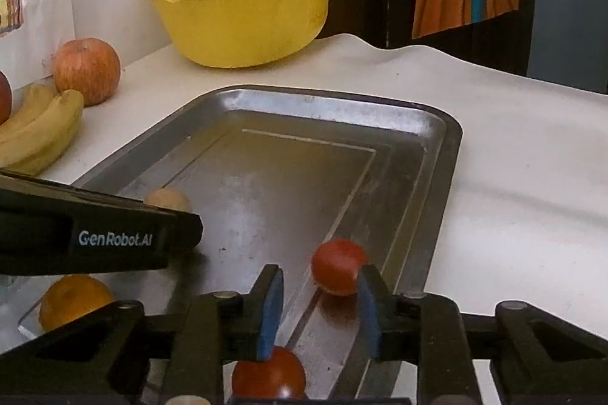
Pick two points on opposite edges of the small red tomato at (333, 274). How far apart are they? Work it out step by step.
Real size ≈ 2.4 cm
Endpoints: (326, 293), (348, 240)
Apparent size = sqrt((348 - 326)^2 + (293 - 240)^2) = 57 px
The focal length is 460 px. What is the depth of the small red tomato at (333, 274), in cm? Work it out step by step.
Distance = focal length * real size / apparent size = 460 * 2.4 / 57 = 19.4 cm
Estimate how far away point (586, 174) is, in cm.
26.8
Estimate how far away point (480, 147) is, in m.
0.30
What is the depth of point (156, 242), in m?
0.14
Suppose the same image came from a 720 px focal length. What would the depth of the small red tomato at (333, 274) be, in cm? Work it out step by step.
Distance = focal length * real size / apparent size = 720 * 2.4 / 57 = 30.3 cm
